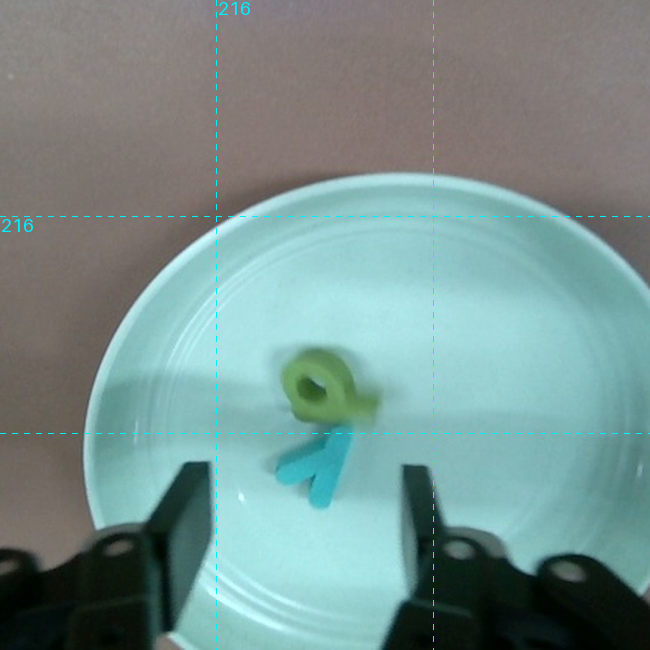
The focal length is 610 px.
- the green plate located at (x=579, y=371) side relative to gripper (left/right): right
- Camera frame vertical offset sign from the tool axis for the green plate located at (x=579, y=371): up
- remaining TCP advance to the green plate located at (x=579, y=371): 4.3 centimetres
